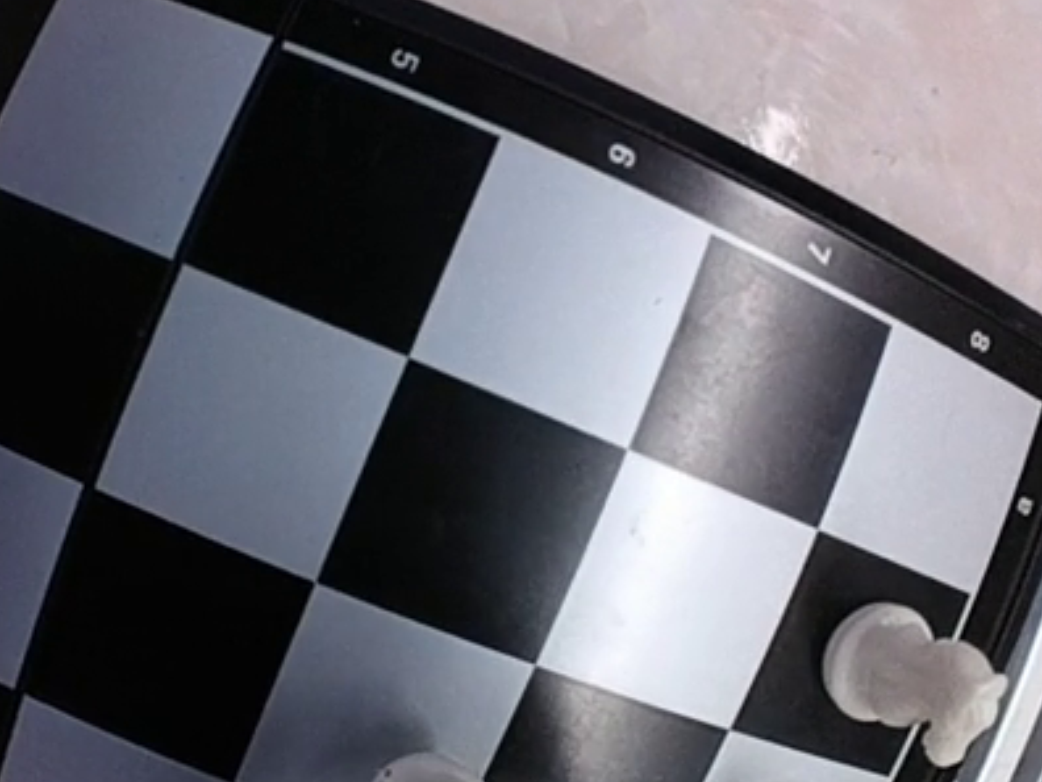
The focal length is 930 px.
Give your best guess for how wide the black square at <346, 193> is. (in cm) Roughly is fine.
It measures about 3 cm.
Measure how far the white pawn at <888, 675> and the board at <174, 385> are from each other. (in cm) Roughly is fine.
Roughly 10 cm in a straight line.
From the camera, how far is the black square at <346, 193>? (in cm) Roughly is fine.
I'd estimate 12 cm.
